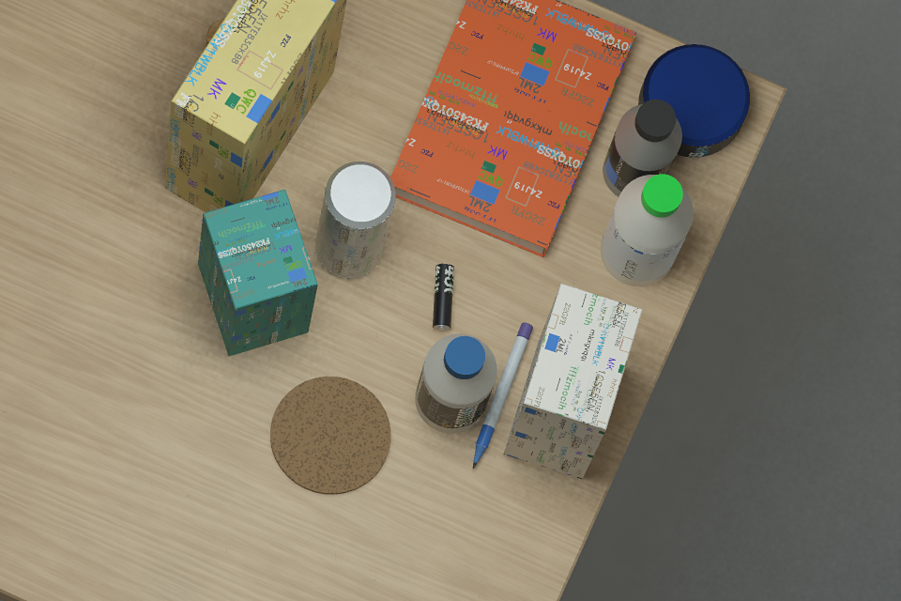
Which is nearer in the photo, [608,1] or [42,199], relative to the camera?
[42,199]

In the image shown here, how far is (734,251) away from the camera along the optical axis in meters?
4.16

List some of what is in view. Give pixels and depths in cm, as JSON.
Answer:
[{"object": "bottle", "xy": [642, 145], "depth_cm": 309.9}]

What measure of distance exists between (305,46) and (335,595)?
42.0 cm

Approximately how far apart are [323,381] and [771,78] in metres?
1.21

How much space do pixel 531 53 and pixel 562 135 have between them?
0.07 meters

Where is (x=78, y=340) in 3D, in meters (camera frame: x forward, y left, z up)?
(3.123, 0.285, -0.031)

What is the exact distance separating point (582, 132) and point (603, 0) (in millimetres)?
1058

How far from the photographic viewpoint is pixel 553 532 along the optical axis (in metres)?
3.11

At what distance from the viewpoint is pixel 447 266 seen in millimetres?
3152

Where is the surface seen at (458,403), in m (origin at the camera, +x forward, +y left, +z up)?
(3.048, -0.006, -0.077)

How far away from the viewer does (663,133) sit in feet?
10.11

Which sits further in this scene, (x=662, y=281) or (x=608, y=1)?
(x=608, y=1)

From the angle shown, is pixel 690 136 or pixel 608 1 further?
pixel 608 1

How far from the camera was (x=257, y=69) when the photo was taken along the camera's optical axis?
9.791 ft

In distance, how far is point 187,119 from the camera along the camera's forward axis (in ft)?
9.81

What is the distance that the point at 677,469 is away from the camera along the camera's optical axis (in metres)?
4.08

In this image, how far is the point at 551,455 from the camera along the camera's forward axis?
10.143 feet
